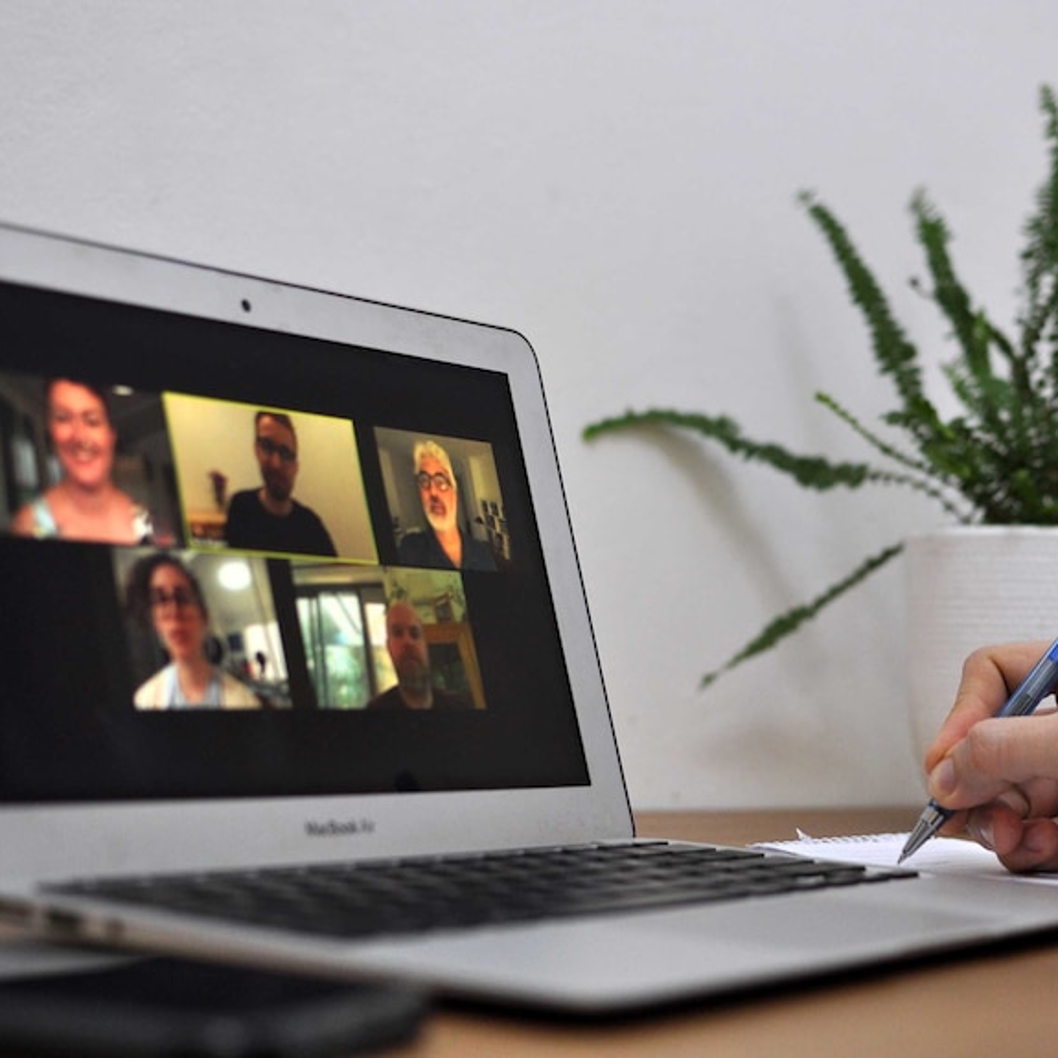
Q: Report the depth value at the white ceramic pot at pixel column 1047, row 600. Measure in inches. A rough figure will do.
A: About 41 in.
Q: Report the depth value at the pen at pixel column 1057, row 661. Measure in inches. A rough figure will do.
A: About 31 in.
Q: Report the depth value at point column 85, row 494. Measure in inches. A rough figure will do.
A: About 25 in.
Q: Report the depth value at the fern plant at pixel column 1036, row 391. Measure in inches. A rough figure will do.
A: About 44 in.
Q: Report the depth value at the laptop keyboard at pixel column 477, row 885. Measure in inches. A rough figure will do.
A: About 25 in.
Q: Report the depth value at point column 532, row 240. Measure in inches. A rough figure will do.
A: About 42 in.
